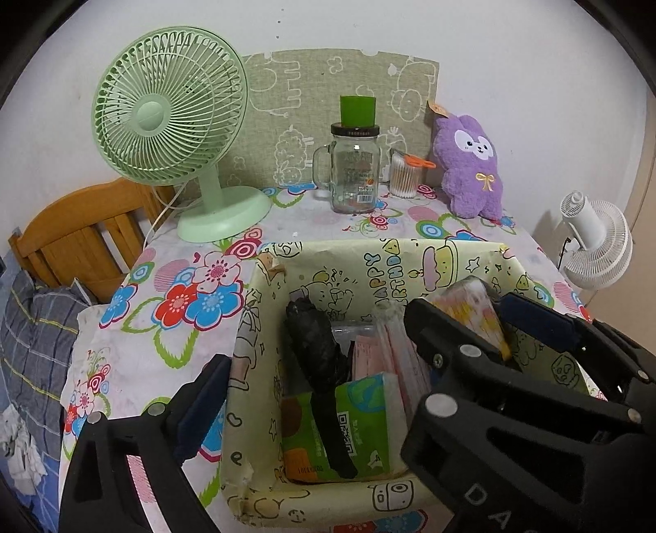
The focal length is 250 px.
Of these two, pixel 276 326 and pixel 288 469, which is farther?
pixel 276 326

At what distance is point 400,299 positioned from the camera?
0.199 metres

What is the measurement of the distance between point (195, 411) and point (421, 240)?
0.168m

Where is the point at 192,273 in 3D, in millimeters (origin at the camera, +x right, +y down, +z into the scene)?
(-184, -17, 301)

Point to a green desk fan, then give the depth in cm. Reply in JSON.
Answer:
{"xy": [172, 123], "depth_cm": 19.2}

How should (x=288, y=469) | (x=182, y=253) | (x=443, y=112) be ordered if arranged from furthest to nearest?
(x=443, y=112)
(x=182, y=253)
(x=288, y=469)

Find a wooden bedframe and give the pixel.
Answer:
(78, 234)

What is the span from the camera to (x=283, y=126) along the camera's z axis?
40.4cm

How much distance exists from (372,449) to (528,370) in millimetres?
128

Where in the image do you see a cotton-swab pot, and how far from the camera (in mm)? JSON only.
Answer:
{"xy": [404, 176], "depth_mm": 414}

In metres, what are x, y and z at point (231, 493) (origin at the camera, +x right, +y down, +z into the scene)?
(-0.037, 0.076, 0.064)

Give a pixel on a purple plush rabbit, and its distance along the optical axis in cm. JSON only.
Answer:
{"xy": [472, 164], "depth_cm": 35.5}

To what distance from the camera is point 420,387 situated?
127mm

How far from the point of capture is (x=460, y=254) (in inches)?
6.81

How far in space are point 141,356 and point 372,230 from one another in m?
0.344

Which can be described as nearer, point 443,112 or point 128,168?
point 128,168

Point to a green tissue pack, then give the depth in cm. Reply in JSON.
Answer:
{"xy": [361, 427], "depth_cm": 10.6}

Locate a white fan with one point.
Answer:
[595,246]

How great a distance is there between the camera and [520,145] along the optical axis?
0.419 m

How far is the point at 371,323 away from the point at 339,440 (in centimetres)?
12.0

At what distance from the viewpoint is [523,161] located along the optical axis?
0.449m

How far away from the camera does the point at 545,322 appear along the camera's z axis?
9.8cm

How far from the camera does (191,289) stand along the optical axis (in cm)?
27.9
